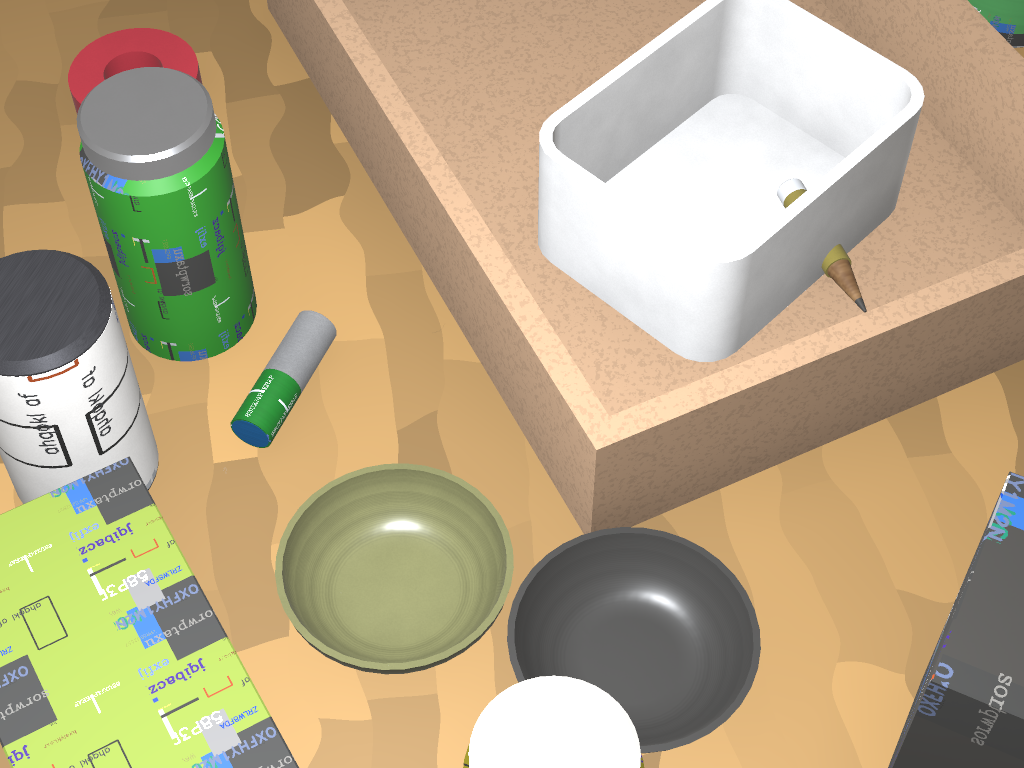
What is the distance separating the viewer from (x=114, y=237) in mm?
754

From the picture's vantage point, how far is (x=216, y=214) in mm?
752

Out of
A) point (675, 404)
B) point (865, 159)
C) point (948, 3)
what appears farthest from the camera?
point (948, 3)

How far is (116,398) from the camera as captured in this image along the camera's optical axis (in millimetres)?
714

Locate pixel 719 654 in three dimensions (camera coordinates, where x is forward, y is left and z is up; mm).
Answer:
(717, -88, -115)

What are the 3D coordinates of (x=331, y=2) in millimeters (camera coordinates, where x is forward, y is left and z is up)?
(866, 92, 195)

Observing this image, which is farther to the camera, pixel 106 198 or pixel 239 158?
pixel 239 158

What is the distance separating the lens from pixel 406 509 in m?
0.760

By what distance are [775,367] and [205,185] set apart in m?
0.258

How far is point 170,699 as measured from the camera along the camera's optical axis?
63.9 cm

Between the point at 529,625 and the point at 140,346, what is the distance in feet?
0.821

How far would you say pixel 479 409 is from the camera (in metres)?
0.805

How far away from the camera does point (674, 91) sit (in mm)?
883

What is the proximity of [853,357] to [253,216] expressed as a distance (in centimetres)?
32.4

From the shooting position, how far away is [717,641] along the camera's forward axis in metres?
0.721

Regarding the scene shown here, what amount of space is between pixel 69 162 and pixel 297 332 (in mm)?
189

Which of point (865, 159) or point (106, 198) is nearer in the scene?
point (106, 198)

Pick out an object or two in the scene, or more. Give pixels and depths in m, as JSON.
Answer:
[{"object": "jar", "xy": [168, 211], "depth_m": 0.732}, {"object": "bowl", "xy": [394, 568], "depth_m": 0.749}]
